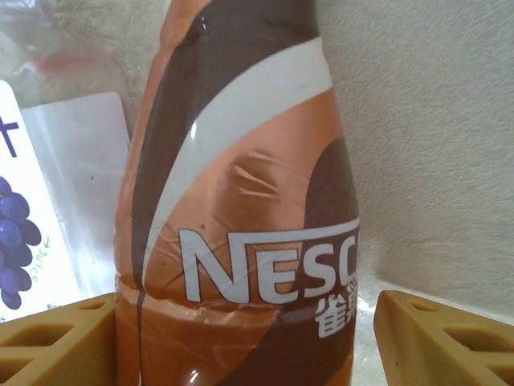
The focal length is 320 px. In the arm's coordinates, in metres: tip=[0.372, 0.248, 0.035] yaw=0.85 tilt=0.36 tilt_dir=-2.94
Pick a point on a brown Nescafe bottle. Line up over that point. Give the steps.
Brown Nescafe bottle: pixel (238, 221)
Going straight down, the gripper lands at: (275, 270)
Offset right in the image ≈ 0.006 m, ignoring height (the point only appears left of the landing spot because of the viewpoint)
Offset up in the image ≈ 0.037 m
Image right, in the arm's axes = (cos(yaw), sin(yaw)) = (cos(0.85), sin(0.85)) = (0.660, 0.751)
Image up, in the arm's axes = (-sin(yaw), cos(yaw)) = (-0.751, 0.660)
Move = offset right × image right + offset up × image up = 0.006 × (0.660, 0.751) + 0.037 × (-0.751, 0.660) = (-0.024, 0.029) m
Goal = tip + move = (0.372, 0.248) + (-0.024, 0.029) = (0.348, 0.277) m
Distance to move = √((-0.024)² + 0.029²) = 0.038 m
Already lined up (within 0.02 m)? 0.038 ≥ 0.02, so no
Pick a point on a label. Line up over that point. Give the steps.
Label: pixel (36, 271)
Going straight down, the gripper lands at: (275, 270)
Offset right in the image ≈ -0.061 m
Offset up in the image ≈ 0.012 m
Image right, in the arm's axes = (cos(yaw), sin(yaw)) = (cos(0.85), sin(0.85)) = (0.660, 0.751)
Image up, in the arm's axes = (-sin(yaw), cos(yaw)) = (-0.751, 0.660)
Move = offset right × image right + offset up × image up = -0.061 × (0.660, 0.751) + 0.012 × (-0.751, 0.660) = (-0.049, -0.038) m
Goal = tip + move = (0.372, 0.248) + (-0.049, -0.038) = (0.323, 0.210) m
Distance to move = √((-0.049)² + (-0.038)²) = 0.062 m
Already lined up (within 0.02 m)? 0.062 ≥ 0.02, so no
